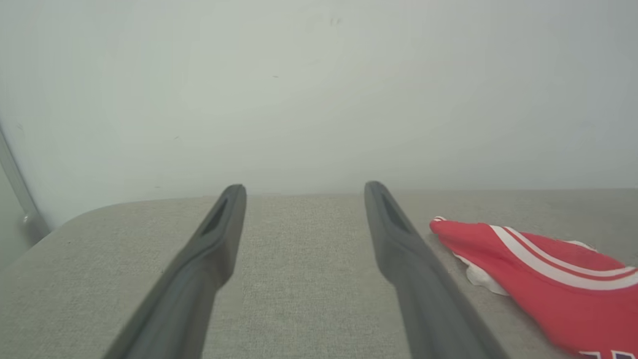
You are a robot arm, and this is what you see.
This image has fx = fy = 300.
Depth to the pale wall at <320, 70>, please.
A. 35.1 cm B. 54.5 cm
B.
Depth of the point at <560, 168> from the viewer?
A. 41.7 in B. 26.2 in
B.
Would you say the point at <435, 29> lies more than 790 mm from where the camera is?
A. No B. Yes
A.
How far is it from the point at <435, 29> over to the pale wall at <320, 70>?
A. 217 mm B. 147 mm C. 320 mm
A.
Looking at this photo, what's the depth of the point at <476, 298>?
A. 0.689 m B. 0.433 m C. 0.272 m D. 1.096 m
C.
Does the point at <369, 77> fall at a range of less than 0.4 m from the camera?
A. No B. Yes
A.
